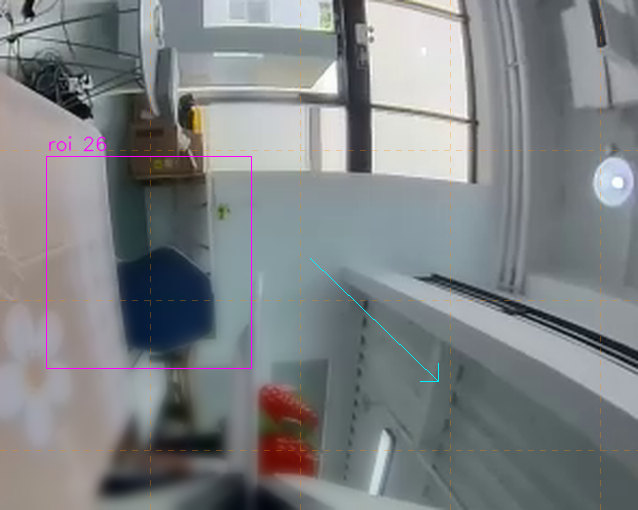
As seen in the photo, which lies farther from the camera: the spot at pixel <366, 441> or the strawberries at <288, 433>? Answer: spot at pixel <366, 441>
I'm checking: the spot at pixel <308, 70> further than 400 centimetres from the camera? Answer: No.
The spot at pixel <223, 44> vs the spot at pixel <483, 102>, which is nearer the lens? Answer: spot at pixel <223, 44>
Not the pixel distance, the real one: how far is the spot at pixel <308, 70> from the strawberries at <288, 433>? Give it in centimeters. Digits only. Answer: 354
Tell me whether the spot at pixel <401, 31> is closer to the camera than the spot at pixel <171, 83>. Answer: No.
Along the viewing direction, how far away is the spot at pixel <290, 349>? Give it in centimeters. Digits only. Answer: 399
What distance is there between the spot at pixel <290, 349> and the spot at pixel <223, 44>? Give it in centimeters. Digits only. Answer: 338
